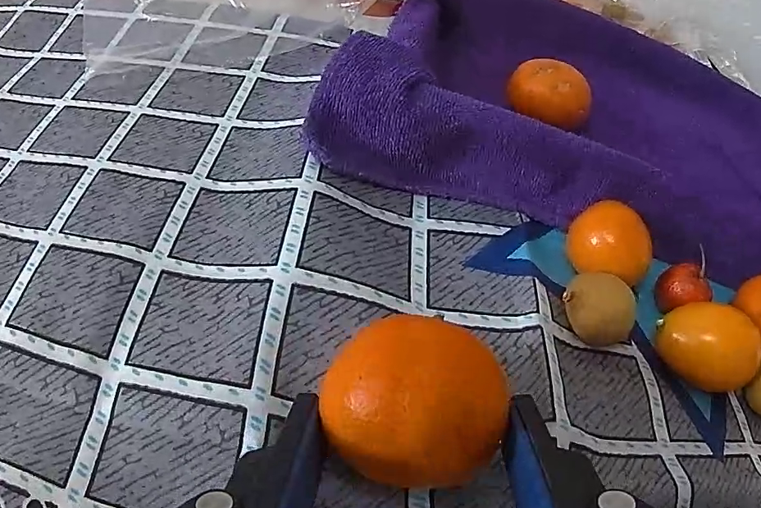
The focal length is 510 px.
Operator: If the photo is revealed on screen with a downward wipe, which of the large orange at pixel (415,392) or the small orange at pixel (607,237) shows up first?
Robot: the small orange
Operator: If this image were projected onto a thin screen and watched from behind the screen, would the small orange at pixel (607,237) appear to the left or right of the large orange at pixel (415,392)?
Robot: left
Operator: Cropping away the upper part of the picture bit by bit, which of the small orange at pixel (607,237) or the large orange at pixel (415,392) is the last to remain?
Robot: the large orange
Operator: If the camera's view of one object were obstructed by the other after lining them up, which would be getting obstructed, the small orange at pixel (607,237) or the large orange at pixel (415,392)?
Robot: the small orange
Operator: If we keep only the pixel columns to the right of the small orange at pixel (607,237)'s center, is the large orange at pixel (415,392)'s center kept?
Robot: no
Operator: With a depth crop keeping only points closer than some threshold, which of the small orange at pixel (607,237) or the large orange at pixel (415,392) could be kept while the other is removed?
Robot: the large orange
